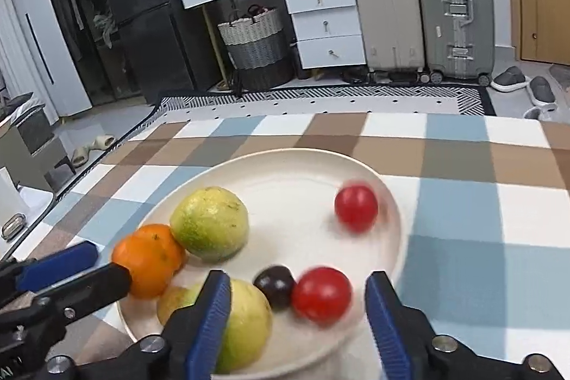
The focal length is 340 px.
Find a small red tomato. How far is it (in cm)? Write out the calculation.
Location: (323, 292)
Opposite edges: (297, 282), (348, 307)
Apparent span = √((348 - 297)² + (307 - 282)²) = 57 px
Real span ≈ 2.9 cm
Distance = focal length · real span / apparent span = 340 · 2.9 / 57 = 17.3 cm
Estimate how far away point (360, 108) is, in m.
1.393
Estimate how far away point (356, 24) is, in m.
1.431
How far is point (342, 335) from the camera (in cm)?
14.7
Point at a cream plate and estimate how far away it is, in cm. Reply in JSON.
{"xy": [286, 189], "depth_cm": 27.3}
